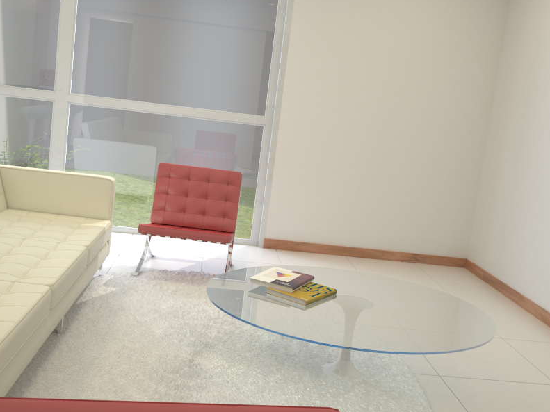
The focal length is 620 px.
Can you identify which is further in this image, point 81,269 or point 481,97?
point 481,97

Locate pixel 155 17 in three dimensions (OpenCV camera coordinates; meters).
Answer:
(-1.11, -1.75, 5.66)

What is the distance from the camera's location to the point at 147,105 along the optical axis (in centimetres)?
578

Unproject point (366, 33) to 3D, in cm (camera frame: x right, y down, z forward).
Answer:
(86, -163, 578)

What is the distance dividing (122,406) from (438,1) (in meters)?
5.50

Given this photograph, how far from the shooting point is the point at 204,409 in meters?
1.17

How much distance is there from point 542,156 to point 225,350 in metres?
3.13

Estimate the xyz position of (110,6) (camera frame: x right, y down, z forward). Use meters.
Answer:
(-1.51, -1.84, 5.61)

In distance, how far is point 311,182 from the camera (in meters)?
5.98

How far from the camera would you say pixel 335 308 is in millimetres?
3174

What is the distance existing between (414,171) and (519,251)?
1299mm

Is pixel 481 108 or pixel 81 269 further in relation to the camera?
pixel 481 108

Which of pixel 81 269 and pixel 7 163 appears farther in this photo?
pixel 7 163

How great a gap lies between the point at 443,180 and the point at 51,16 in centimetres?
404

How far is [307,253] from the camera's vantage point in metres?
6.06

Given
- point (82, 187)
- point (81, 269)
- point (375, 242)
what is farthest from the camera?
point (375, 242)

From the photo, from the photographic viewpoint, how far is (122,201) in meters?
5.92

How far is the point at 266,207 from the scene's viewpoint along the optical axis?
599 centimetres

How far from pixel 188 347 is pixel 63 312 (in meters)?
0.70

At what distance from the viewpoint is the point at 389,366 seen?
3522mm

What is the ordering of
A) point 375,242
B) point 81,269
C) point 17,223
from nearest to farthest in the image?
point 81,269, point 17,223, point 375,242

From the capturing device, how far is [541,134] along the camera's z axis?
5.04m

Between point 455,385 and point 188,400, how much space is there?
1.49m
